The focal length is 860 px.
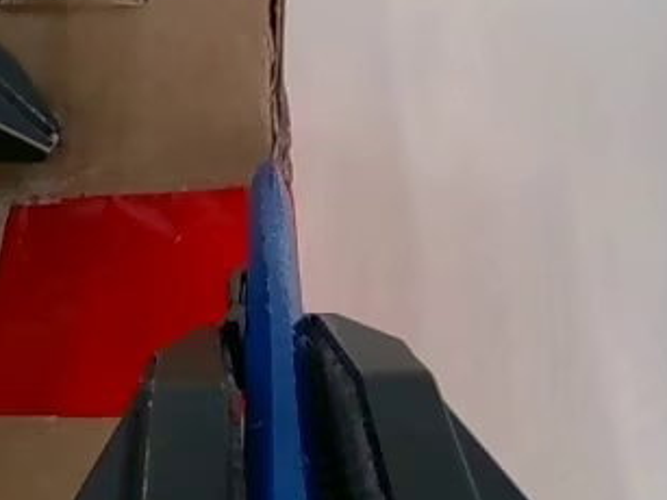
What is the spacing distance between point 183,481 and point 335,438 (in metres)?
0.014

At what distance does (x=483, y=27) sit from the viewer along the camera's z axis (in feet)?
0.871

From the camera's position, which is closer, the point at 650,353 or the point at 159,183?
the point at 159,183

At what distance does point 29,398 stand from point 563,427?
0.441 feet

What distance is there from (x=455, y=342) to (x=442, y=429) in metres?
0.159

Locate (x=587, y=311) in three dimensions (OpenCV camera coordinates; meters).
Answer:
(0.066, 0.016, 0.234)

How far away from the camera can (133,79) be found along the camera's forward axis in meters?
0.181

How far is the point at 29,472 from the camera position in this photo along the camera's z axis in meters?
0.145

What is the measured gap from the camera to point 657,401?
22.7 cm

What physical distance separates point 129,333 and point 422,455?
0.100 metres

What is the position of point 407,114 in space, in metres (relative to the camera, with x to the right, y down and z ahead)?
(0.020, -0.039, 0.253)

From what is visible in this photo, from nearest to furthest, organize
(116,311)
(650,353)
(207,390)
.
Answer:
(207,390) → (116,311) → (650,353)

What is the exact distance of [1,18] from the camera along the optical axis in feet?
0.603

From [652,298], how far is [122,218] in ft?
0.473

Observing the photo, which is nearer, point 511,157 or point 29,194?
point 29,194

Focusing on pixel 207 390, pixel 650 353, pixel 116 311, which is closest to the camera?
pixel 207 390

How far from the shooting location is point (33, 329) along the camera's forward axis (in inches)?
6.15

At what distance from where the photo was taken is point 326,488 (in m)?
0.070

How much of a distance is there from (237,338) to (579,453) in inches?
6.06

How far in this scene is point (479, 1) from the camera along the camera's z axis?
0.269 meters

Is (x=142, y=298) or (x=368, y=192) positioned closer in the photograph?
(x=142, y=298)

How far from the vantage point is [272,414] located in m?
0.073

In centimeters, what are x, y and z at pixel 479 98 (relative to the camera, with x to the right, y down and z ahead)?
(4.1, -4.4, 25.6)
